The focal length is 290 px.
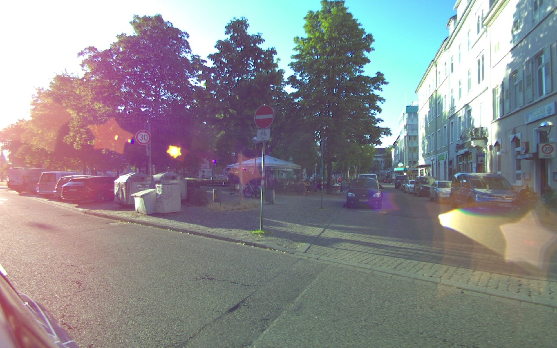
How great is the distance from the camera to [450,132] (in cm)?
3311

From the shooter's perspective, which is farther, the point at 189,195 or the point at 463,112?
the point at 463,112

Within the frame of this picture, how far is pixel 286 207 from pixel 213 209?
3273mm

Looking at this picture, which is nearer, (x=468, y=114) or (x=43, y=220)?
(x=43, y=220)

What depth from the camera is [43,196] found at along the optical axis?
20.7 meters

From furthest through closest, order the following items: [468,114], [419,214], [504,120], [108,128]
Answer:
[468,114]
[504,120]
[108,128]
[419,214]

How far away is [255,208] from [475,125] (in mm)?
23179

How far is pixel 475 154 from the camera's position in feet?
73.7

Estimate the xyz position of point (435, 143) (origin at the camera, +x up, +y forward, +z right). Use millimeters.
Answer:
(3886, 39533, 22104)

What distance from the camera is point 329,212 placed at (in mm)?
12323

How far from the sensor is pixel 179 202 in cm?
1060

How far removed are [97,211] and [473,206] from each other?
16.1 metres

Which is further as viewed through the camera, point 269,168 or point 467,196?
point 269,168

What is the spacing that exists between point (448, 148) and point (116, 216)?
35.0 metres

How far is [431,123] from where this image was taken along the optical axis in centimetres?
4188

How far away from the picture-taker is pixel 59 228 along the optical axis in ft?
27.9

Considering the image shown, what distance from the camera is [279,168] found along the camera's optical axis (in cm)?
2577

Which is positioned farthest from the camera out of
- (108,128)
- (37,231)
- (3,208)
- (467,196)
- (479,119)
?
(479,119)

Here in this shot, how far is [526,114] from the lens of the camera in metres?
16.5

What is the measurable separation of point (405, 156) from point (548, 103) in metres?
64.0

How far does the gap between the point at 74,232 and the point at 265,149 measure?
65.6ft

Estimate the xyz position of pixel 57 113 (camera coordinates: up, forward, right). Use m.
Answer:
(5.10, 25.70, -19.21)

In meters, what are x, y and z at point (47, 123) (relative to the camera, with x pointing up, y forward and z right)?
(4.34, 26.15, -20.51)
